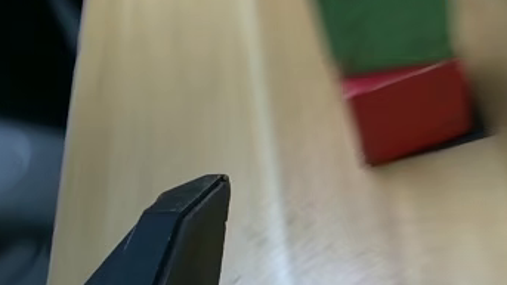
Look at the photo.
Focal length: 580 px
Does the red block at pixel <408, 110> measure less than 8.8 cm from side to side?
Yes.
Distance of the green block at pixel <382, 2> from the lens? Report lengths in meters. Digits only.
0.160
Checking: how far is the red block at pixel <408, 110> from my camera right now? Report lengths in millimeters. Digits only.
193
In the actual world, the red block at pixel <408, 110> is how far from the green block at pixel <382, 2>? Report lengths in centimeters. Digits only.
4.4
